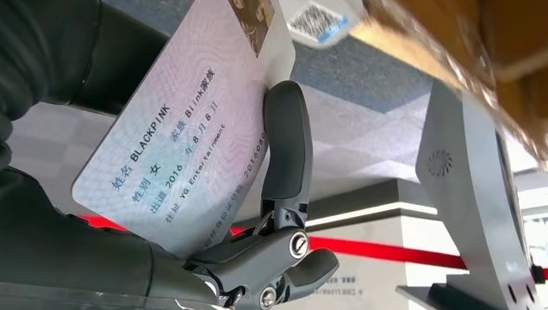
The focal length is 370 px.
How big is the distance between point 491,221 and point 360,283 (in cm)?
245.9

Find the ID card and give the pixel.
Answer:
[189,120]

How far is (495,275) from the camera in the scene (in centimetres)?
104.6

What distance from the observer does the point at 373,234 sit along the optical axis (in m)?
3.39

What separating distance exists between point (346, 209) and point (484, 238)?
2687mm

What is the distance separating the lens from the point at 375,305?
10.534 ft

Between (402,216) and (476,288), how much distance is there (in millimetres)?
2215

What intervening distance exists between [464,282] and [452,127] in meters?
0.50

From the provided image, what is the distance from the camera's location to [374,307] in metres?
3.21

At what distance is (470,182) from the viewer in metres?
1.16

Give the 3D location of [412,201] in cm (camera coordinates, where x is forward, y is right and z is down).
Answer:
(337.9, 125.9, 42.2)

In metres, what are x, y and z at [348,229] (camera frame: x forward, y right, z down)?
(3.660, 0.736, 0.740)

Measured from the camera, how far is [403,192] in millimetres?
3355

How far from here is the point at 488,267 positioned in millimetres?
1068

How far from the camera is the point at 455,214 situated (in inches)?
46.55
